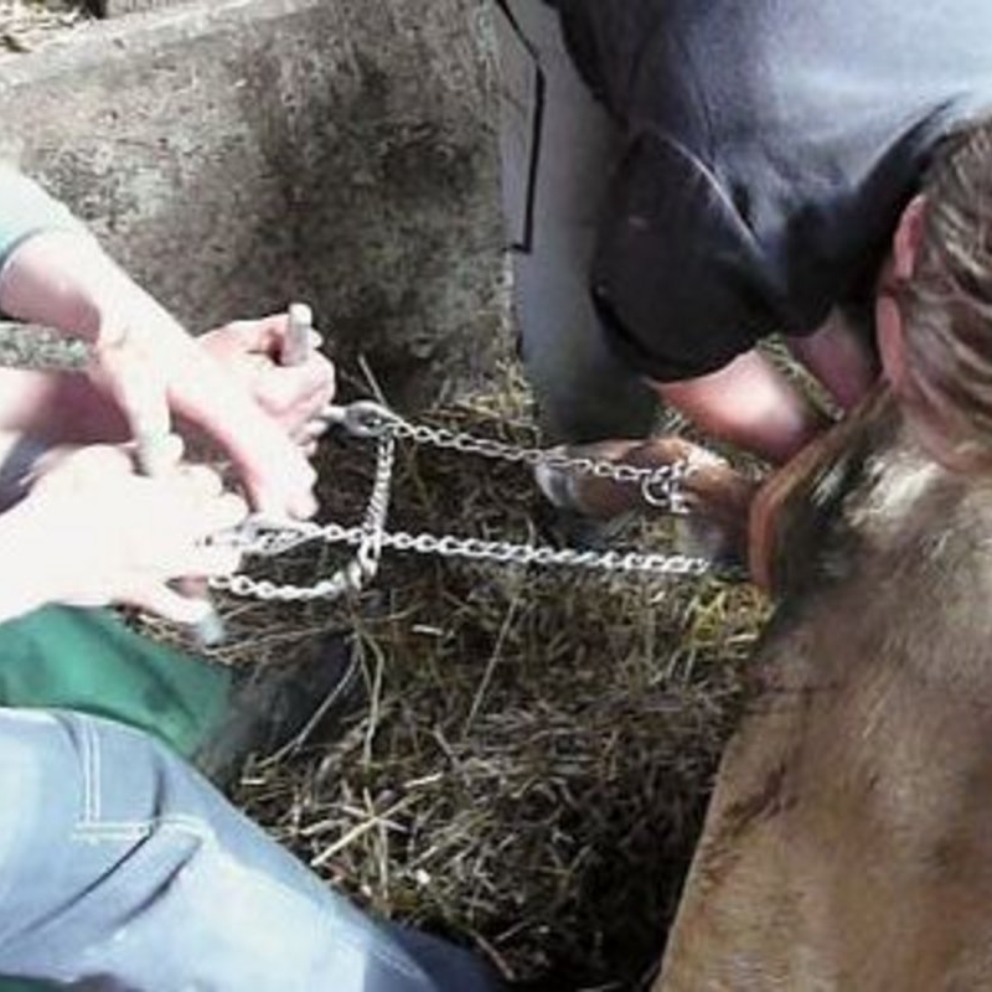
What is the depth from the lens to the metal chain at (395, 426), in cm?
175.5
